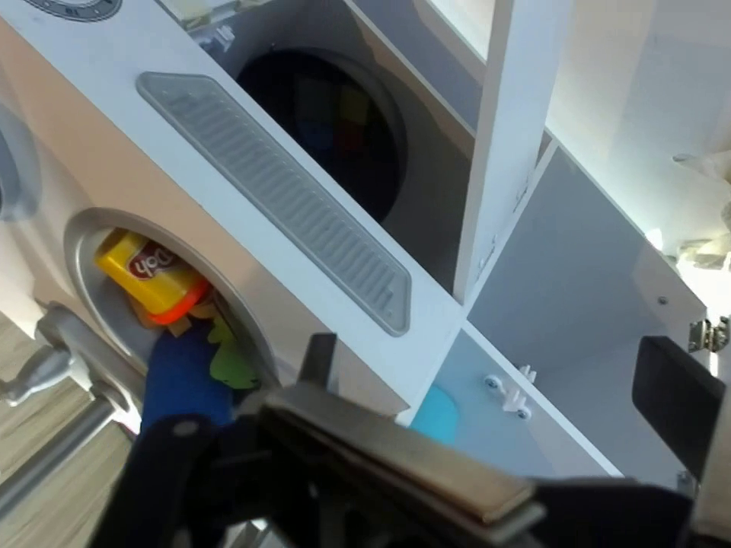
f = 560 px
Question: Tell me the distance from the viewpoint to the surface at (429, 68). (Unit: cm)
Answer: Estimated at 53.0 centimetres.

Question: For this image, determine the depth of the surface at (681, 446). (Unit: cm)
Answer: Roughly 13.3 centimetres from the viewpoint.

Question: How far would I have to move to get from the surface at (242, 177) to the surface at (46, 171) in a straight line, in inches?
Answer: I'd say 4.6 inches.

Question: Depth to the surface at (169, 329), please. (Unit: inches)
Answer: Approximately 15.4 inches.

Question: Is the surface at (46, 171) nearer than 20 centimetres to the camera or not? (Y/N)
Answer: N

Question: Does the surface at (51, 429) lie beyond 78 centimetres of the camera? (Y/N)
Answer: Y

